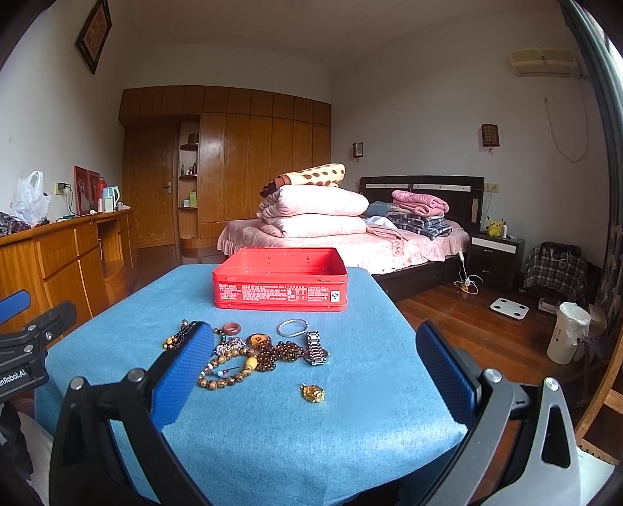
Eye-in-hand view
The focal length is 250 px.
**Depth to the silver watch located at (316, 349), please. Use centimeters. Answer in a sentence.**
The depth is 30.4 centimeters.

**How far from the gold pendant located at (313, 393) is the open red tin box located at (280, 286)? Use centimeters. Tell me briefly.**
About 22.2 centimeters apart.

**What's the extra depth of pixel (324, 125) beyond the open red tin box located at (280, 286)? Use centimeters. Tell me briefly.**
Approximately 364.1 centimeters.

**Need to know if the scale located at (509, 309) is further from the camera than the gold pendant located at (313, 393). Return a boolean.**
True

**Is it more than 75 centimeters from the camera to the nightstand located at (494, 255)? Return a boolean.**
True

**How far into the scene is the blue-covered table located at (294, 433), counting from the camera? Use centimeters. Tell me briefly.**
About 18.1 centimeters.

